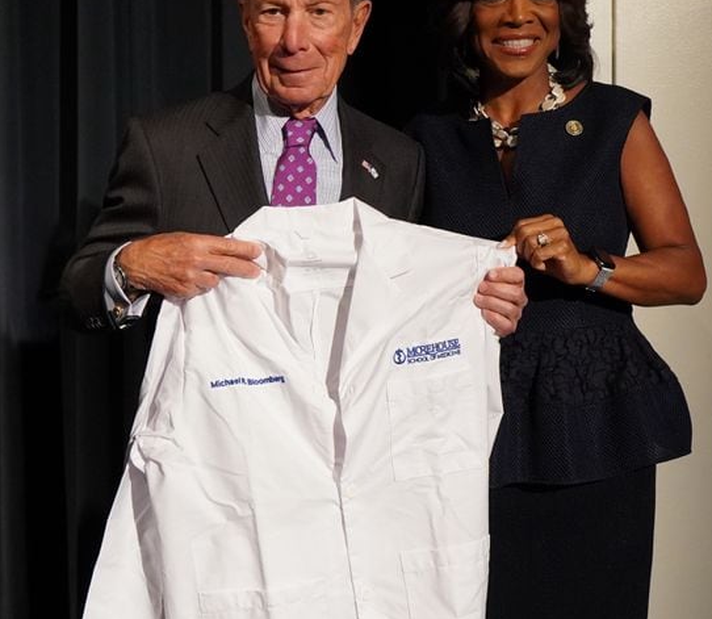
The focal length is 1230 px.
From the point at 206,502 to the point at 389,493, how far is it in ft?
0.81

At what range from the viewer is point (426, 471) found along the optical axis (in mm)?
1697

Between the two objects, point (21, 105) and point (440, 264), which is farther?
point (21, 105)

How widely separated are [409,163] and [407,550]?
0.60 meters

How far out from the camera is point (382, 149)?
1.90 m

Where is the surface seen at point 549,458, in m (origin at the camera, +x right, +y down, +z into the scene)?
(0.29, 0.22, 1.83)

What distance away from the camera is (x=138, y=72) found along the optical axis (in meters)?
2.79

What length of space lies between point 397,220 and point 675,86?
100 centimetres

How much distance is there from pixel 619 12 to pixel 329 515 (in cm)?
133

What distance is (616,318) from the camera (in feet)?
6.18

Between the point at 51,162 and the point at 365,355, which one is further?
the point at 51,162

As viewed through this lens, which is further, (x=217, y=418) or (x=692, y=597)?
(x=692, y=597)

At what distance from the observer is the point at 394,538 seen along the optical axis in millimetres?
1700

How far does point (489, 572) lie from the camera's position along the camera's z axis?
188cm

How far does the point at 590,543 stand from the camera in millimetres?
1874

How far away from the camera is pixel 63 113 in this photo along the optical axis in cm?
287

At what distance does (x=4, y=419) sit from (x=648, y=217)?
5.26 feet

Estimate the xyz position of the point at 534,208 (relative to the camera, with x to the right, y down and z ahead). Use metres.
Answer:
(0.27, -0.15, 1.87)

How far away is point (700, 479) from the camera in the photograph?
102 inches

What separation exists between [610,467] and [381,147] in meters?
0.60

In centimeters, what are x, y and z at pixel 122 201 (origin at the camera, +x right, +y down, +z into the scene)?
(-34, -16, 181)
